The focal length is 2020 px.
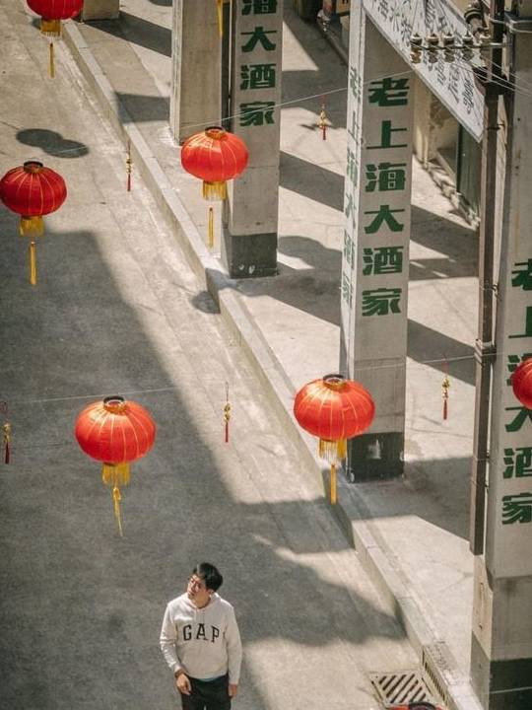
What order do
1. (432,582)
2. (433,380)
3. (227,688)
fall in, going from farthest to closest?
1. (433,380)
2. (432,582)
3. (227,688)

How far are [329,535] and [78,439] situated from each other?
152 inches

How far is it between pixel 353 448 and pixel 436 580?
2.50 metres

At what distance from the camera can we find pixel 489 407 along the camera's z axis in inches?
779

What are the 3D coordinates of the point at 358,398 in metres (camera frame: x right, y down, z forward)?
(1.02, 0.48, 22.31)

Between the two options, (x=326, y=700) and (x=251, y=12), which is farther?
(x=251, y=12)

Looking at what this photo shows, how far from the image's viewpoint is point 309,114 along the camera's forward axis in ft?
119

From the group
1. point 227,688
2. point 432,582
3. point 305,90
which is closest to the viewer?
point 227,688

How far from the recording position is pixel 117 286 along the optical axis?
100 feet

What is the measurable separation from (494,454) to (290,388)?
25.1 ft

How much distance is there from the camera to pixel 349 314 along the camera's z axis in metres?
24.7

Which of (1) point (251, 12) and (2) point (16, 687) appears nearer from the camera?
(2) point (16, 687)

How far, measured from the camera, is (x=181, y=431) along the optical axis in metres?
26.8

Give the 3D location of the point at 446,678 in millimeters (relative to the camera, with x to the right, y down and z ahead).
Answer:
(1914, 3427, 21422)

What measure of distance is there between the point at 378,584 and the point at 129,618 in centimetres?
293

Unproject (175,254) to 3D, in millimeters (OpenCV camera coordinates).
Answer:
(-1419, -1574, 31844)

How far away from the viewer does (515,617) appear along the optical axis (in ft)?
67.0

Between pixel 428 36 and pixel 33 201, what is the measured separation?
28.4 ft

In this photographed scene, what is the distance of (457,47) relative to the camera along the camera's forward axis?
18109mm

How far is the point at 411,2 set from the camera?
21.1m

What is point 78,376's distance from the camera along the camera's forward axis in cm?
2800

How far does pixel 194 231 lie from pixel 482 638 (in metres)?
12.5

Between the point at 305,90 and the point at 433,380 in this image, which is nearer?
the point at 433,380
